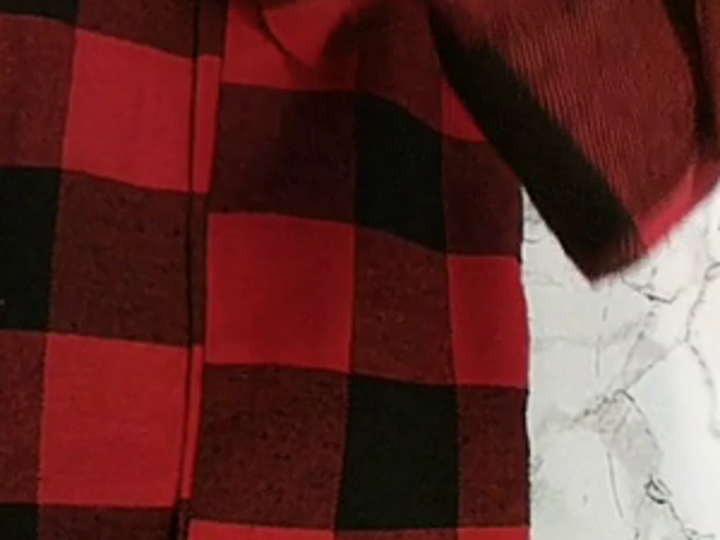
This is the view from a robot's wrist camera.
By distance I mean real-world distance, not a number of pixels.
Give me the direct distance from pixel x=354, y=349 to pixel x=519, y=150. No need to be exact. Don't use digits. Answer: Ninety-eight millimetres
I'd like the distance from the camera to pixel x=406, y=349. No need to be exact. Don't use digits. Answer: Two hundred eighteen millimetres
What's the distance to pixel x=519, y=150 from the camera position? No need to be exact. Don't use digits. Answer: One hundred twenty-six millimetres
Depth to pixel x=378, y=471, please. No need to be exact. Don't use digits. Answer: Two hundred four millimetres
